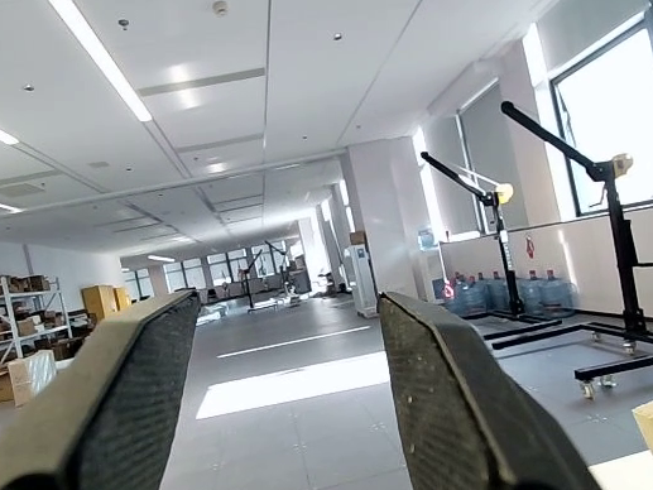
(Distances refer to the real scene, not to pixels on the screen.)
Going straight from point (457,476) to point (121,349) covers 6.0 cm.
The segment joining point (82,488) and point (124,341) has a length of 2.3 cm.
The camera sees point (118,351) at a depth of 6.4 cm.
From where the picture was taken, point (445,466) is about 6.4 cm away.
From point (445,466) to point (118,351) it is 5.9 cm.
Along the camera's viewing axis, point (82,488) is 5.6 cm out.
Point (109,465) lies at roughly 6.1 cm from the camera.
